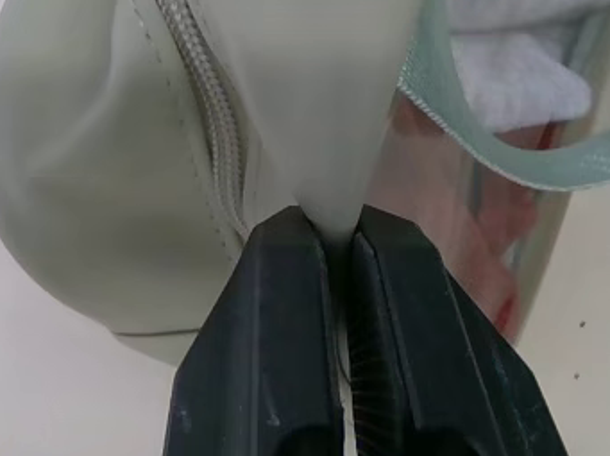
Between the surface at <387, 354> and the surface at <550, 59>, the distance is 16 centimetres.
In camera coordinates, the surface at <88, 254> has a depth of 12 centimetres.
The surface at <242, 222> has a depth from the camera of 11 centimetres.
